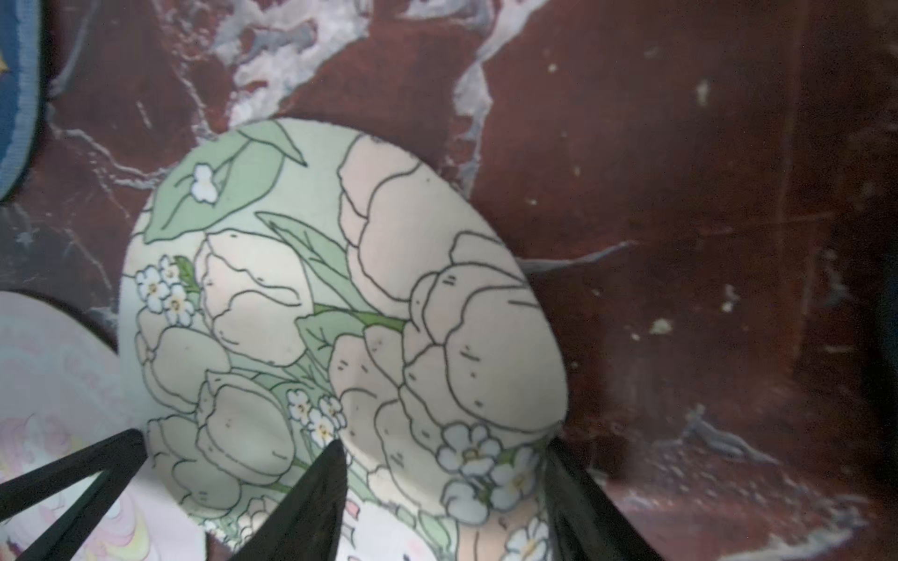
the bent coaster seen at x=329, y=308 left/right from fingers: 3 cm left
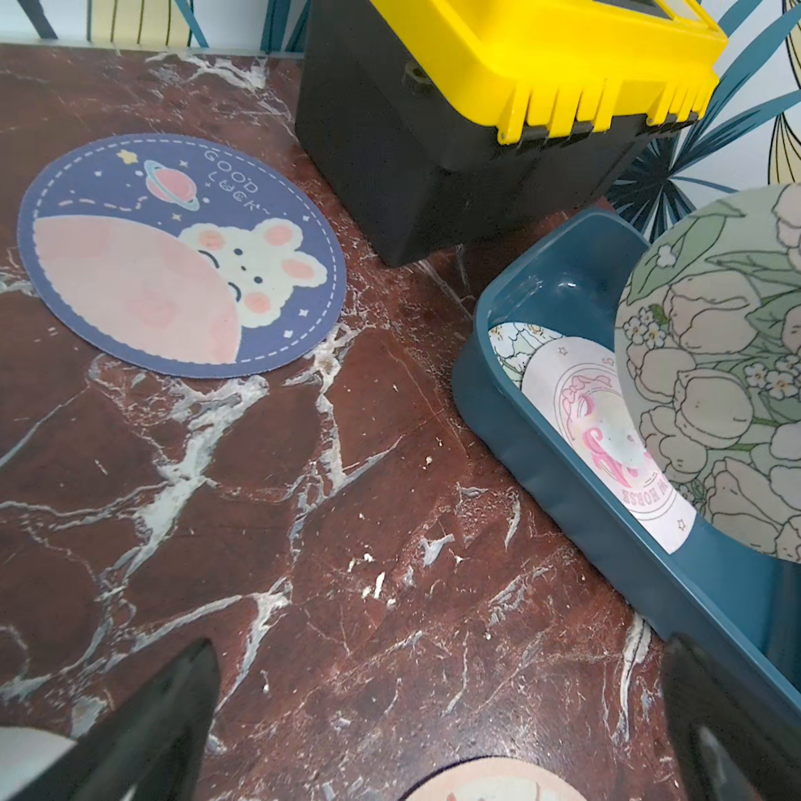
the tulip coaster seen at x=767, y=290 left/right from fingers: 16 cm right
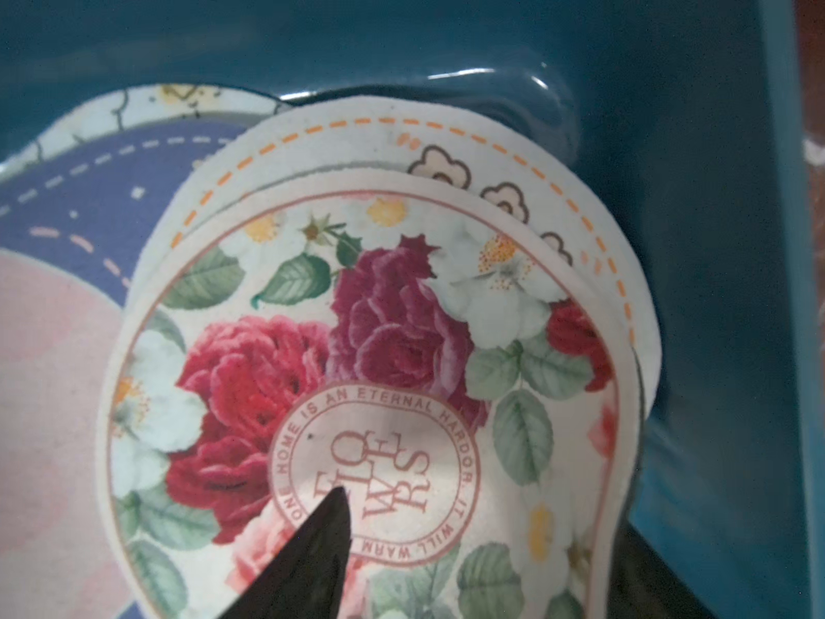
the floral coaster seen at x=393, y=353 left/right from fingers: 2 cm left
